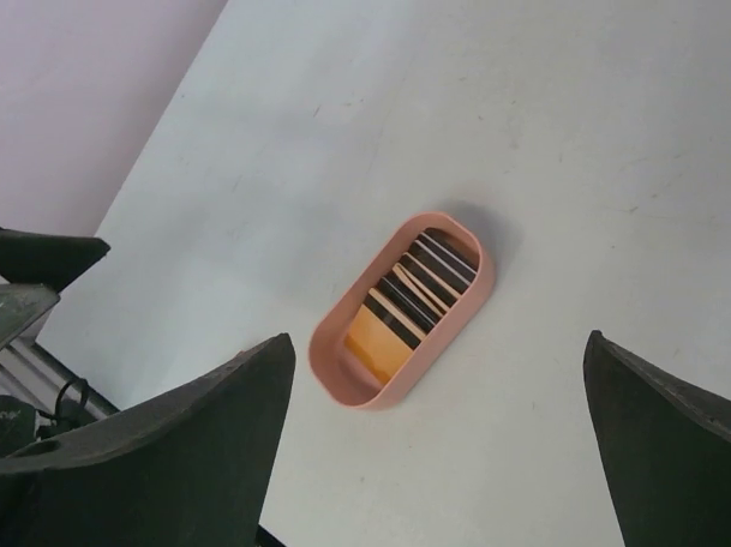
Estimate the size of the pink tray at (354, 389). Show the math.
Real span ≈ 19.2 cm
Edges: (331, 396), (469, 232)
Span in the image = √((469 - 331)² + (396 - 232)²) = 214 px
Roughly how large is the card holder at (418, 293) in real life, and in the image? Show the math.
Real span ≈ 19.2 cm
Edges: (331, 396), (469, 232)
Span in the image = √((469 - 331)² + (396 - 232)²) = 214 px
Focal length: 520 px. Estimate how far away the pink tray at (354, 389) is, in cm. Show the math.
Depth = focal length × real span / span in the image = 520 × 19.2 / 214 = 46.7 cm
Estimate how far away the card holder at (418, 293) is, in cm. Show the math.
Depth = focal length × real span / span in the image = 520 × 19.2 / 214 = 46.7 cm
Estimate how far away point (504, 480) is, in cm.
41.0
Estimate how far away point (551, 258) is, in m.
0.455
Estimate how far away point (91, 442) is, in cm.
7.5
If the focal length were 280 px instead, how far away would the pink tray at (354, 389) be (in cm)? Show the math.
Depth = focal length × real span / span in the image = 280 × 19.2 / 214 = 25.1 cm
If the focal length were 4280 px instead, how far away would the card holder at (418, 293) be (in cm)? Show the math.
Depth = focal length × real span / span in the image = 4280 × 19.2 / 214 = 384.0 cm
